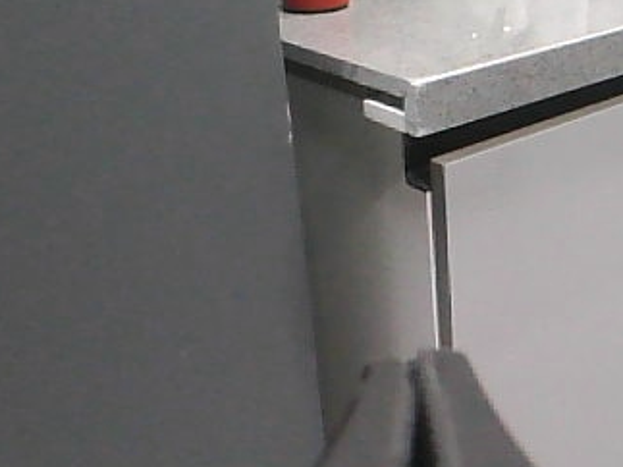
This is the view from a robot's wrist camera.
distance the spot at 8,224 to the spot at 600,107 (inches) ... 18.7
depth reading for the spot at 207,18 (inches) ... 21.3
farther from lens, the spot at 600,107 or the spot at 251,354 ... spot at 600,107
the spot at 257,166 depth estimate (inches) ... 23.4
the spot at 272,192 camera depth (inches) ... 24.0
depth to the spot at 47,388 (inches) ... 22.1
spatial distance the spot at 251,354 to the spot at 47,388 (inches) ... 5.2
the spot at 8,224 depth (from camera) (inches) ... 20.4
